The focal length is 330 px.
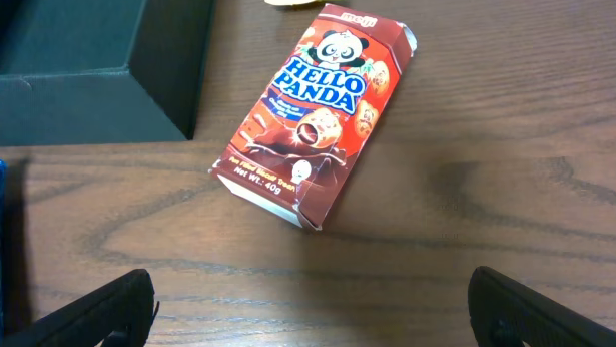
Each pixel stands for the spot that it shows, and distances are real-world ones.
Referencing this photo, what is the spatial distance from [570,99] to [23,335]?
0.302 metres

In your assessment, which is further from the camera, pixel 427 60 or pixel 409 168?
pixel 427 60

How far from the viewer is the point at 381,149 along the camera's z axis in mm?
223

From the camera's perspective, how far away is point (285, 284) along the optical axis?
0.638 feet

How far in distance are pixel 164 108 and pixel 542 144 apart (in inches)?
9.72

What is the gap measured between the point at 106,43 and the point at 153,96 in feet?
0.462

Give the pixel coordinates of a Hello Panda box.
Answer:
(314, 110)

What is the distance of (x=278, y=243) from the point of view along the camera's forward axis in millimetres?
204

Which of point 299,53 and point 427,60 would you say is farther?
point 427,60

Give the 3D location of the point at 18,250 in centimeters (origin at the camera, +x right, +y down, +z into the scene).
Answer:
(-19.4, 5.1, 21.4)

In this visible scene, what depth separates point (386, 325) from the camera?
0.182 metres

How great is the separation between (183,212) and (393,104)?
0.540 feet

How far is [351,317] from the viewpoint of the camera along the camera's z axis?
7.29 inches

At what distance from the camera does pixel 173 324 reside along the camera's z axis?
0.190 metres

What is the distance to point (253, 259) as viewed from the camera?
20.1 centimetres

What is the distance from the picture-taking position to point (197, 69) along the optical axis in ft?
0.833

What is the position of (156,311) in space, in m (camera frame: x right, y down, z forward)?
(-0.091, 0.083, 0.194)
